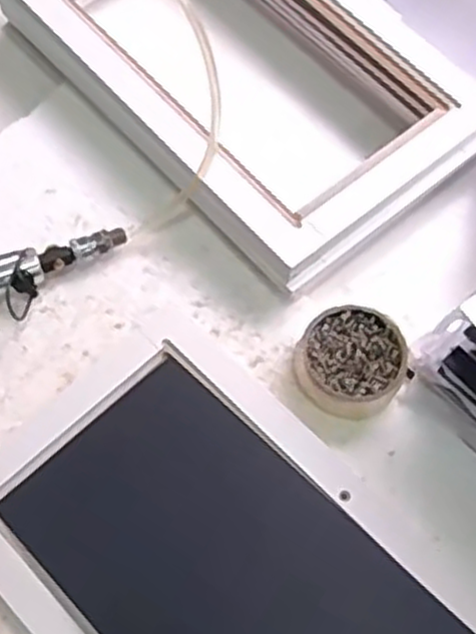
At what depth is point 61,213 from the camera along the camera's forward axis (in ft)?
2.278

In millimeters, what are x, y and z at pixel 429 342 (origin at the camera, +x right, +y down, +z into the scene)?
(162, 22, 668)

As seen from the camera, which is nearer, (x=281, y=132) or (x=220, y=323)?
(x=220, y=323)

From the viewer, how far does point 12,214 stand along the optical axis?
0.692m

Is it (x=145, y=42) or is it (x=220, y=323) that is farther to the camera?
(x=145, y=42)

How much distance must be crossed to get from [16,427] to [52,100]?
33.9cm

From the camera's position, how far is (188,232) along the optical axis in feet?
2.270

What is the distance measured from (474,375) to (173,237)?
10.95 inches

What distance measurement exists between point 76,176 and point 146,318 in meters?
0.162

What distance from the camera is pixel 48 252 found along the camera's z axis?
0.656 metres

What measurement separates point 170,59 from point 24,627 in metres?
0.596

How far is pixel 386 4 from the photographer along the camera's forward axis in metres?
0.777

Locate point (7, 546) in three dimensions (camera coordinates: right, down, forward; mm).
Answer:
(-172, 171, 550)

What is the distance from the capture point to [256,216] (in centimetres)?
64.5

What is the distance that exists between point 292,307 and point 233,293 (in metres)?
0.052

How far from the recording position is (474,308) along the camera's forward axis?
5.670 ft

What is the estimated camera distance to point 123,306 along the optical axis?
0.656 metres

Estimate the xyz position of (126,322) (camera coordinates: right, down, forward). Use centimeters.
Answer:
(-9.5, 0.5, 65.1)

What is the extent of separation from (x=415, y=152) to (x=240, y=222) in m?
0.170

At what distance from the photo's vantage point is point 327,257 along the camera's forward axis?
65.9 centimetres

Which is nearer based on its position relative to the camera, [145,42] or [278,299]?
[278,299]
